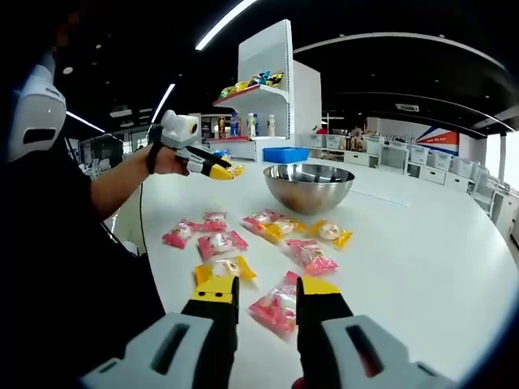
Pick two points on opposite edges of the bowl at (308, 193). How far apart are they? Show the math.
Real size ≈ 15.7 cm
Opposite edges: (268, 185), (348, 192)
Size in the image = √((348 − 268)² + (192 − 185)²) = 80 px
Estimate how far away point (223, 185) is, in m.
0.60
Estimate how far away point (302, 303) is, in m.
0.08
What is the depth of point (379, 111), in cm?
461.5
